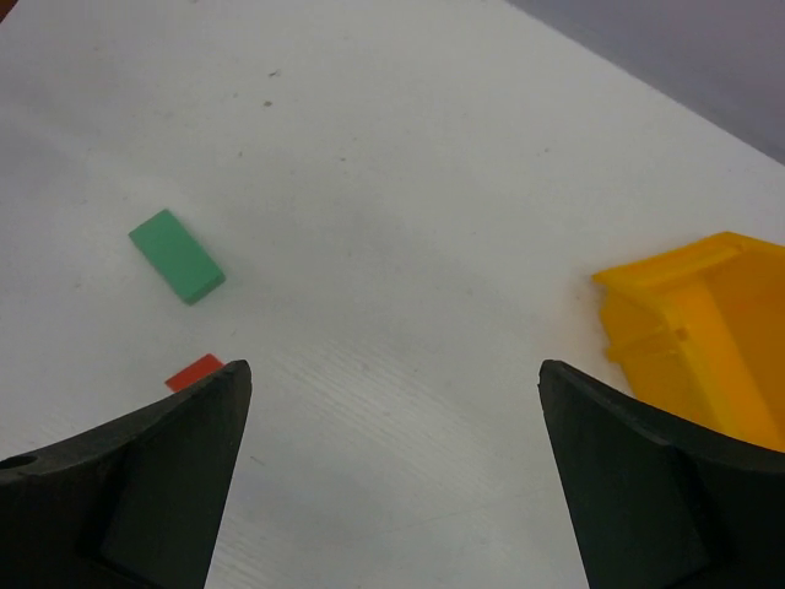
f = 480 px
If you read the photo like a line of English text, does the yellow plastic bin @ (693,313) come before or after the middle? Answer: after
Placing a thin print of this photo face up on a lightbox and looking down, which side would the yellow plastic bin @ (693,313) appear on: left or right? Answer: right
